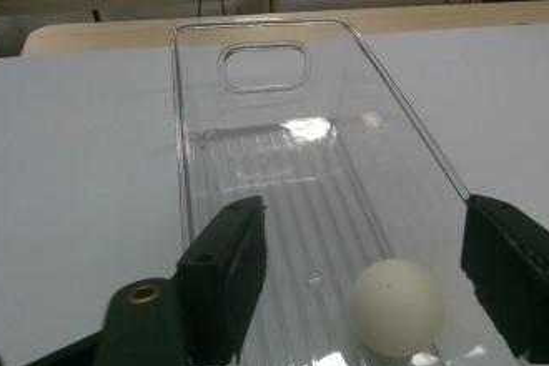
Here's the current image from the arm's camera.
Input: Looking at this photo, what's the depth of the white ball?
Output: 14.4cm.
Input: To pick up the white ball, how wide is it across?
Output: 3.8cm.
